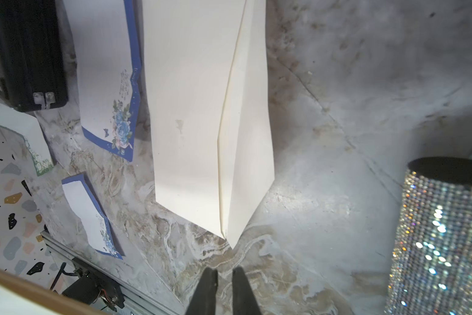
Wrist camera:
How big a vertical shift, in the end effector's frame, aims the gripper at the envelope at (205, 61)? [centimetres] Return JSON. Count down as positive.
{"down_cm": -8.1}
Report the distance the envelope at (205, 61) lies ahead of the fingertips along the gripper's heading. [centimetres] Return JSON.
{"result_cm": 12.8}
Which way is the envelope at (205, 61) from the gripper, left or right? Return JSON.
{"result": "left"}
